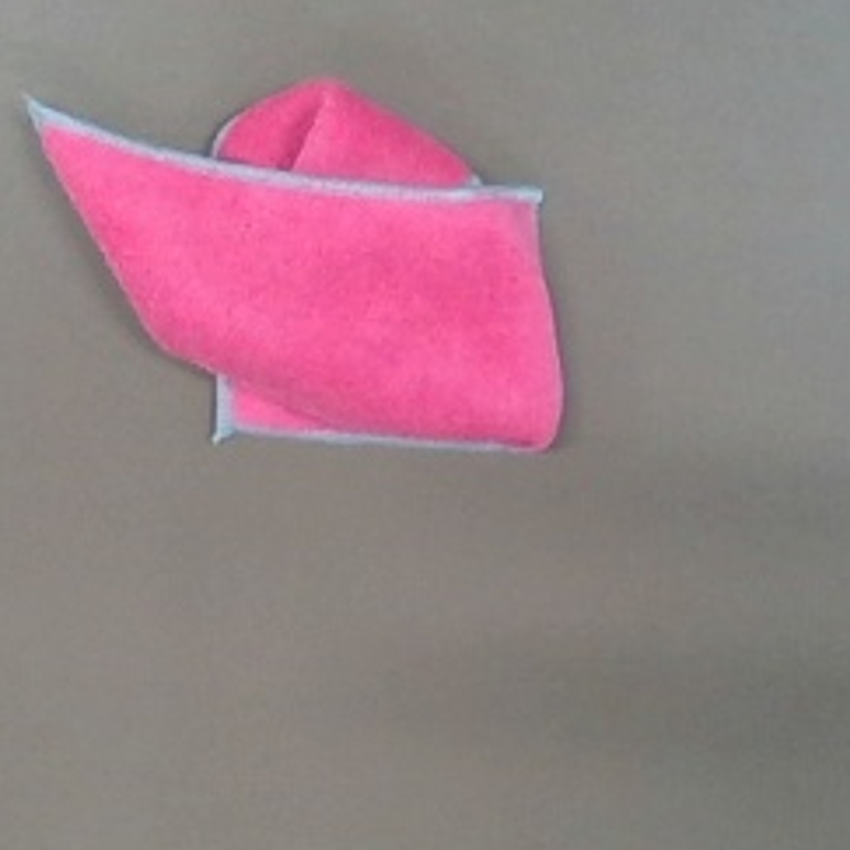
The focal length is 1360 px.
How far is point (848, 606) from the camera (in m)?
0.571
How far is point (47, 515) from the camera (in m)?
0.563
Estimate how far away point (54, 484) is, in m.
0.561
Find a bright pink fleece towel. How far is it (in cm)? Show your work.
Position in the image: (323, 260)
Endpoints: (110, 265), (540, 265)
Apparent size = 540 - 110 = 430 px
True size ≈ 16.6 cm
Depth = focal length * true size / apparent size = 1360 * 16.6 / 430 = 52.5 cm
